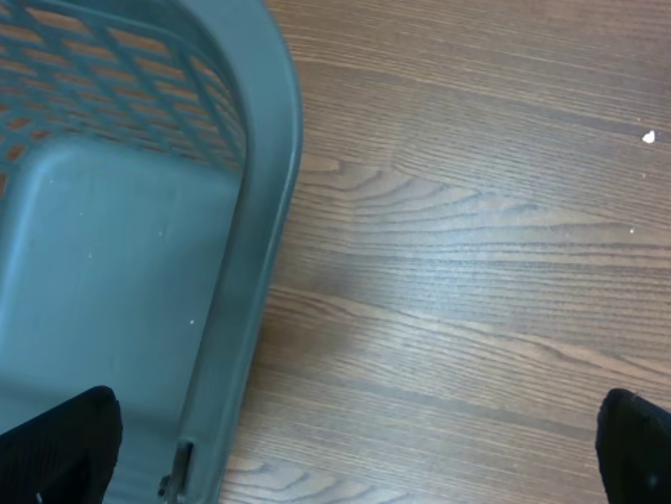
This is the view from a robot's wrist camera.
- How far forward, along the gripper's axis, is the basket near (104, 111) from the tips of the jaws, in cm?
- 25.5 cm.
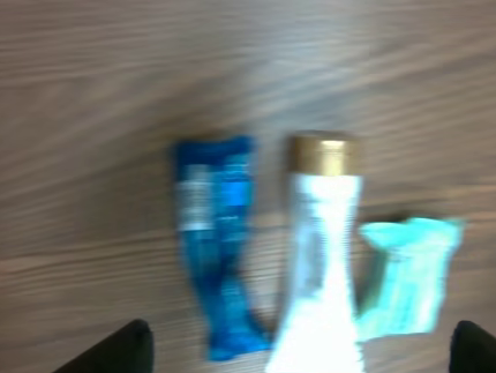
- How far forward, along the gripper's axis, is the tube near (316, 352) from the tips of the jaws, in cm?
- 16.2 cm.
